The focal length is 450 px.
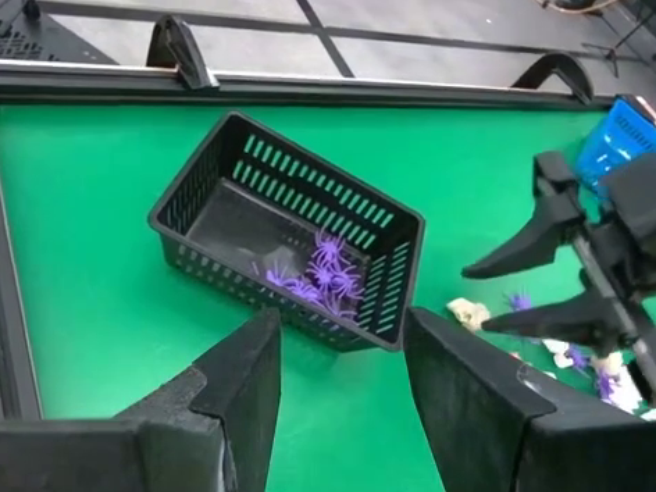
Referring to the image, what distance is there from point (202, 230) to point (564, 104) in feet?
1.942

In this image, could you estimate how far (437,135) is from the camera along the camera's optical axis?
495mm

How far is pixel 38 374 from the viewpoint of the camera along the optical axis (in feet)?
0.704

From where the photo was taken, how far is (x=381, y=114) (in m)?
0.469

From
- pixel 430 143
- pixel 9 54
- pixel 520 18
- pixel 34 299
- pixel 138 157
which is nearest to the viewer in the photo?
pixel 34 299

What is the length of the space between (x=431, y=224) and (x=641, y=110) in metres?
0.590

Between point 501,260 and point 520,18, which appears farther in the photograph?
point 520,18

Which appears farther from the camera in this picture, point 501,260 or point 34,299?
point 501,260

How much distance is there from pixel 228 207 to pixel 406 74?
6.689ft

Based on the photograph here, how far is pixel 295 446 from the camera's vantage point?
0.840ft

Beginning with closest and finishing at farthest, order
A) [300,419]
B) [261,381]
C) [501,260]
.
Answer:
1. [261,381]
2. [300,419]
3. [501,260]

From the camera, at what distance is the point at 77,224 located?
264 millimetres

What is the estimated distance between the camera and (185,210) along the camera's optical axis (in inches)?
11.13

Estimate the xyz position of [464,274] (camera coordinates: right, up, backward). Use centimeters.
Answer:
(10.4, -2.2, -35.1)

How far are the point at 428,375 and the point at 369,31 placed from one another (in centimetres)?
240.0

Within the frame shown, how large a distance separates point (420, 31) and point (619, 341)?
250.8 cm

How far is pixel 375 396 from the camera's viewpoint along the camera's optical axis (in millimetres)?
298

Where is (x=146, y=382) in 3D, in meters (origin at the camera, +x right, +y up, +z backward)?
(-0.098, -0.074, -0.237)

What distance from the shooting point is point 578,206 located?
0.332 metres

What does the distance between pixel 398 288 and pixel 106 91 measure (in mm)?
246

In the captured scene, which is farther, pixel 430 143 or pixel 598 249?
pixel 430 143

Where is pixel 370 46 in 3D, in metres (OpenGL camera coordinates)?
(0.196, 0.940, -2.142)

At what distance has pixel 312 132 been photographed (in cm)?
40.8
